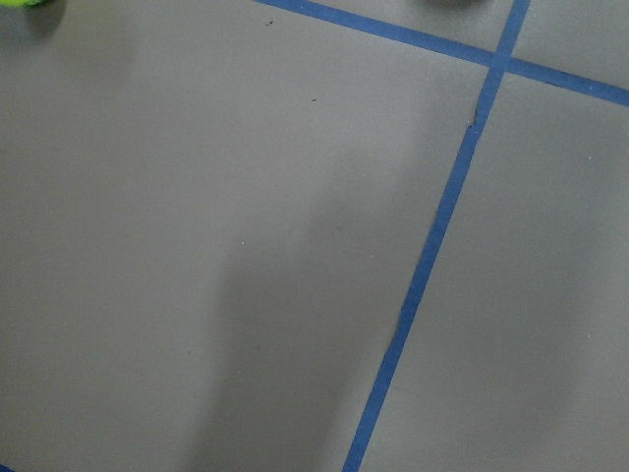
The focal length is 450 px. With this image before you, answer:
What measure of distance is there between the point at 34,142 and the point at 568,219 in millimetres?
383

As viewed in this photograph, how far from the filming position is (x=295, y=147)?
1.034ft

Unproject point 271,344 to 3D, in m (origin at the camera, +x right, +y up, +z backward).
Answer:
(-0.030, -0.076, -0.312)

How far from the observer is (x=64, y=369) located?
335 mm

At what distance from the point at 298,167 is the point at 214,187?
62 mm

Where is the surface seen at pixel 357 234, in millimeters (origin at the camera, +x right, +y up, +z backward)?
(28, 0, -306)

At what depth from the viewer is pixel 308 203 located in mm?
312

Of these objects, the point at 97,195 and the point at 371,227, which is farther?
the point at 97,195

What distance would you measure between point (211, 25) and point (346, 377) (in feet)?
0.870

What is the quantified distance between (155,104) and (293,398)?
0.758 feet

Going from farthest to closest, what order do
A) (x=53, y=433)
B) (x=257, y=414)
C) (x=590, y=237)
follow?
(x=53, y=433) > (x=257, y=414) > (x=590, y=237)

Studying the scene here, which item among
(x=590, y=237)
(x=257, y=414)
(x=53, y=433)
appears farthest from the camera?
(x=53, y=433)

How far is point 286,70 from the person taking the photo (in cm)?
31.8

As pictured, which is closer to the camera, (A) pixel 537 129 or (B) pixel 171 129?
(A) pixel 537 129

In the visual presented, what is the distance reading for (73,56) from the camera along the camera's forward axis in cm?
34.3

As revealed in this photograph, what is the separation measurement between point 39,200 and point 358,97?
9.80 inches

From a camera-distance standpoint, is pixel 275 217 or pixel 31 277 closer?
pixel 275 217

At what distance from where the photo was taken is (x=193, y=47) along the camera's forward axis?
0.329m

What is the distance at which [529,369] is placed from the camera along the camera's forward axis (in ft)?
0.941

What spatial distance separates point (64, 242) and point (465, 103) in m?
0.303

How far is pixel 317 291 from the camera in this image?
0.309m

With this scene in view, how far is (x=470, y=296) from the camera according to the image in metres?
0.294

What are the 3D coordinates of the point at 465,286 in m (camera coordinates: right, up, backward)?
(0.097, -0.034, -0.295)
